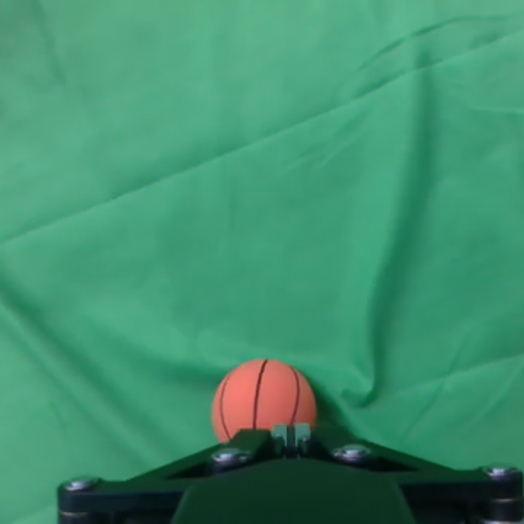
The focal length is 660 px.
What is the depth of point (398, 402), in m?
0.399
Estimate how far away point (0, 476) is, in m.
0.439
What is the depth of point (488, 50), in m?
0.390
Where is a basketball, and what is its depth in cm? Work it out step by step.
Location: (264, 398)
Edge pixels: (212, 406), (309, 387)
Span in pixels = √((309 - 212)² + (406 - 387)²) = 99 px
Real span ≈ 5.6 cm
Depth = focal length × real span / span in pixels = 660 × 5.6 / 99 = 37.3 cm
